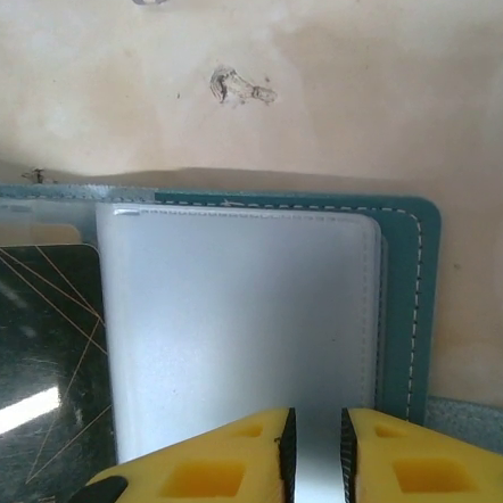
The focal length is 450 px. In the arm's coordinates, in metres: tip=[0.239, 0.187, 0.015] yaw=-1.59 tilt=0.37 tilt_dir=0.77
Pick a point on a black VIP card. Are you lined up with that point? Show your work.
Black VIP card: pixel (33, 414)
Where the gripper would land: (322, 427)
Offset right in the image ≈ -0.061 m
Offset up in the image ≈ 0.002 m
Image right, in the arm's axes = (cos(yaw), sin(yaw)) = (cos(-1.59), sin(-1.59)) = (-0.019, -1.000)
Image up, in the arm's axes = (-sin(yaw), cos(yaw)) = (1.000, -0.019)
Move = offset right * image right + offset up * image up = -0.061 * (-0.019, -1.000) + 0.002 * (1.000, -0.019) = (0.003, 0.061) m
New position = tip + move = (0.239, 0.187) + (0.003, 0.061) = (0.242, 0.248) m
Distance to move = sqrt(0.003^2 + 0.061^2) = 0.061 m
Lined up (within 0.02 m)? 0.061 >= 0.02, so no
